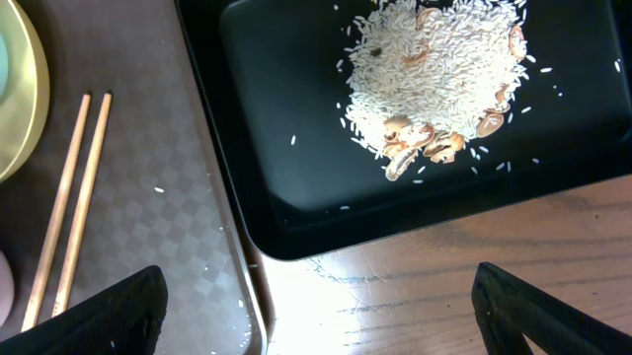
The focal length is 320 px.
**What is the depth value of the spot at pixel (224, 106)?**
0.218 m

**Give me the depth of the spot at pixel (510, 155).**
0.220 m

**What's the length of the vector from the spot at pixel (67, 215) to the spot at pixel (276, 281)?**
0.171 m

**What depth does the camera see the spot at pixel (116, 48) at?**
0.232 m

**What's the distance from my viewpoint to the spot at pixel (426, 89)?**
0.215 m

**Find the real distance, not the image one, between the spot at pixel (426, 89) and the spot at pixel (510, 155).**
0.075 m

